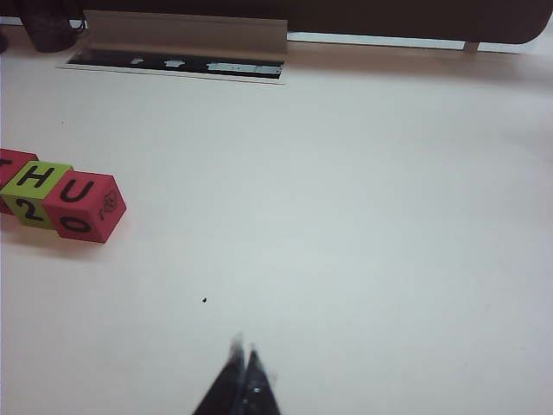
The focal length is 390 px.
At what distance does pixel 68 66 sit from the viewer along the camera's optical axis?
2.217 feet

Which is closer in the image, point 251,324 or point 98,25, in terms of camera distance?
point 251,324

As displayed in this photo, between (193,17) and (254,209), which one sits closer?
(254,209)

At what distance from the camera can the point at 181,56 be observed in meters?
0.70

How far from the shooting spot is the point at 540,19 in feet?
2.09

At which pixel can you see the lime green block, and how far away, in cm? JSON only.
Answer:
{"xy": [35, 188], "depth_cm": 39.4}

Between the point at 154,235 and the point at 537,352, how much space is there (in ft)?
1.21

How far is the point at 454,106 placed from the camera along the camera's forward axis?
1.914 ft

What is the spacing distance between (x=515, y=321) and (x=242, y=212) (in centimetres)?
28.2

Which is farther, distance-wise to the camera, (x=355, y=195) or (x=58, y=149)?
(x=58, y=149)

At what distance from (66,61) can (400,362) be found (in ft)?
2.31

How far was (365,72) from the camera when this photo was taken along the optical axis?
2.157 ft

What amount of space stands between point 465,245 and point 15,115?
624 millimetres

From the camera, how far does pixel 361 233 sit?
416 millimetres

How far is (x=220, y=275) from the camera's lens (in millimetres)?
380

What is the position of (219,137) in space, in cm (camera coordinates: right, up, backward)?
(-8.5, 9.3, -53.4)

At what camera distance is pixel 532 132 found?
1.773 ft

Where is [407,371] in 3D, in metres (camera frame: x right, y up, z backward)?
(0.101, -0.133, -0.318)
